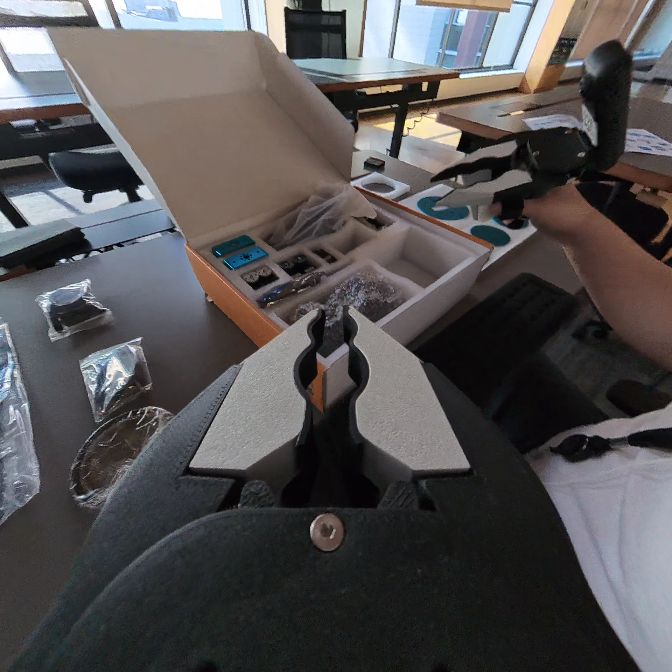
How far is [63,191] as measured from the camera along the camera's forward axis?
2138mm

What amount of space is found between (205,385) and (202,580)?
12.67 inches

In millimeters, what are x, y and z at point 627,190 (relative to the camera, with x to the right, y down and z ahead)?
(1015, -507, 981)

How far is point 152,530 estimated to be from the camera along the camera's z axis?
54mm

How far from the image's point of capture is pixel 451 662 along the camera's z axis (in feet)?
0.123

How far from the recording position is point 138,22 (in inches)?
93.46

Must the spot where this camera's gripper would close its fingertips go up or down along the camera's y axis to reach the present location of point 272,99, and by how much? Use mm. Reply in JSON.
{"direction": "up", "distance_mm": 461}

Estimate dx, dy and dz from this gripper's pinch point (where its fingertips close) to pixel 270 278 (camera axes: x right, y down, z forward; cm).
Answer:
(-8.6, -6.1, 22.1)

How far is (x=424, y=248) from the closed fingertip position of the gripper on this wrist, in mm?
374

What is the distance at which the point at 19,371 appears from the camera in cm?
33.7

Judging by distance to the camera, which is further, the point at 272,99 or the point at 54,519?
the point at 272,99

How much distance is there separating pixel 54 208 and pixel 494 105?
2736 mm

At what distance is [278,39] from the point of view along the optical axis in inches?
106.43

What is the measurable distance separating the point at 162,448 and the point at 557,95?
6.773 ft

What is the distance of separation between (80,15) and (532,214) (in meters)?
2.200

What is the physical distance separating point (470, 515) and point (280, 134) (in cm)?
64.9

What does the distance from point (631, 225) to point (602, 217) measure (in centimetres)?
123.0

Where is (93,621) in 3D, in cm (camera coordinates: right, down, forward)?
(-3.5, 4.2, 4.1)

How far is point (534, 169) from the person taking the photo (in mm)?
323

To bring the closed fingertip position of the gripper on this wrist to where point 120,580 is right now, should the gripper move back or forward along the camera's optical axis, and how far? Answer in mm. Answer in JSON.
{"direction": "back", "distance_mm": 108}

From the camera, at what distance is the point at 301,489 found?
0.247 metres

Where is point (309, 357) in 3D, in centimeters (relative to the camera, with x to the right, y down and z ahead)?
(-1.0, 0.8, 10.2)

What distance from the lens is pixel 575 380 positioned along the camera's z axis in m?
1.210

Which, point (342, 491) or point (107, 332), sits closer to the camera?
point (342, 491)

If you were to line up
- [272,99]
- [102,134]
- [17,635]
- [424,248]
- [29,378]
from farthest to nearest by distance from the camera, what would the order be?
[102,134], [272,99], [424,248], [29,378], [17,635]

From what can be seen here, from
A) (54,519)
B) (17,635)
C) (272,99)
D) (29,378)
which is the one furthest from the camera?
(272,99)

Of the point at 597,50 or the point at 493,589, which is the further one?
the point at 597,50
